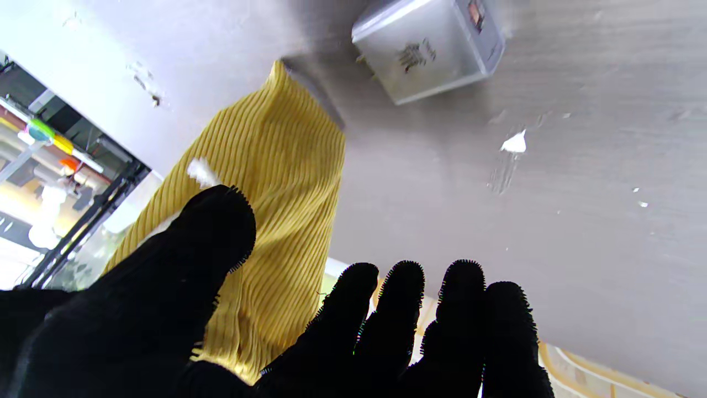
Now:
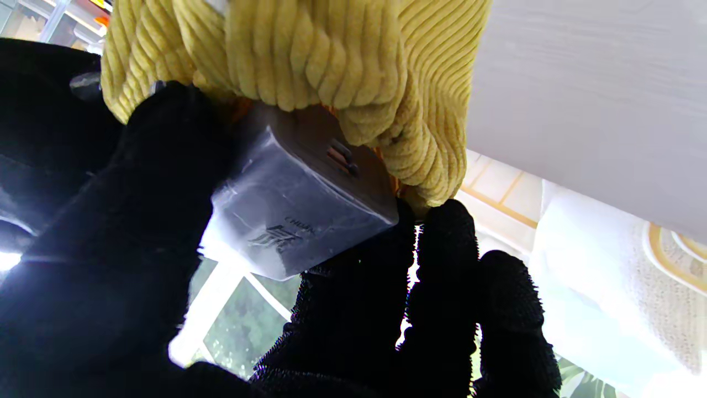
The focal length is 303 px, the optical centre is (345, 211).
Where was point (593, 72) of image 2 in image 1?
[439, 233]
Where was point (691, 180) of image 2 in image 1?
[534, 302]
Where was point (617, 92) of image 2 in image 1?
[459, 246]
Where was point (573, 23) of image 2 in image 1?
[414, 208]
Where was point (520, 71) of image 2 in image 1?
[399, 229]
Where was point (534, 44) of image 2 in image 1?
[400, 216]
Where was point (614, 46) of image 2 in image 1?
[442, 221]
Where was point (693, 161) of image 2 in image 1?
[525, 289]
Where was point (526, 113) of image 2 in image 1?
[416, 255]
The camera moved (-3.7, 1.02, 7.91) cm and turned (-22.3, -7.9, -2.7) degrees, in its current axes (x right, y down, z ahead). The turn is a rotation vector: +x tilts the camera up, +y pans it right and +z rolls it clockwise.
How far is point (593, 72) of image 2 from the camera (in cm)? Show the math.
In image 1: (439, 233)
Lens distortion: small
With the camera's turn undone = (439, 233) rotated by (22.3, 7.9, 2.7) degrees = (495, 115)
Disparity in x = 495 - 593 = -98 px
Pixels from centre = 495 - 345 = 150 px
Depth = (focal length · move right - pixels from centre · move ahead) / disparity = (303 · (-3.7) - 150 · 7.91) / (-98) = (-1121.1 - 1186.5) / (-98) = -2307.6 / (-98) = 23.5 cm
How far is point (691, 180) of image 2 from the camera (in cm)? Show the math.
In image 1: (534, 302)
Lens distortion: too large to triangulate
Estimated depth ≈ 26.7 cm
